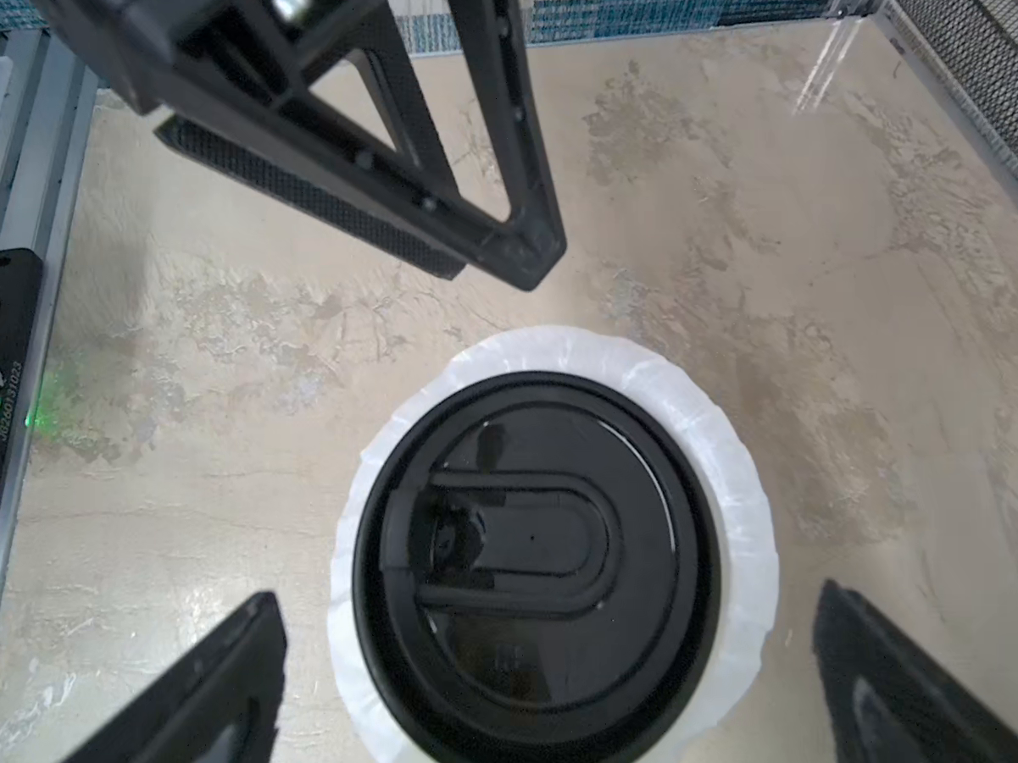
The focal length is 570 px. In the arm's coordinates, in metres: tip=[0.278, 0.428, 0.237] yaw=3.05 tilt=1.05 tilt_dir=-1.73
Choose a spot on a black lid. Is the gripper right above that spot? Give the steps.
Black lid: at (539, 585)
Spot straight below the gripper: (538, 654)
Offset right in the image ≈ 0.000 m
Offset up in the image ≈ 0.013 m
Image right, in the arm's axes = (cos(yaw), sin(yaw)) = (cos(3.05), sin(3.05)) = (-0.996, 0.091)
Image up, in the arm's axes = (-sin(yaw), cos(yaw)) = (-0.091, -0.996)
Move = offset right × image right + offset up × image up = 0.000 × (-0.996, 0.091) + 0.013 × (-0.091, -0.996) = (-0.001, -0.013) m
New position = tip + move = (0.278, 0.428) + (-0.001, -0.013) = (0.277, 0.415) m
Length of the move = √((-0.001)² + (-0.013)²) = 0.013 m
Lined up (within 0.02 m)? 0.013 < 0.02, so yes
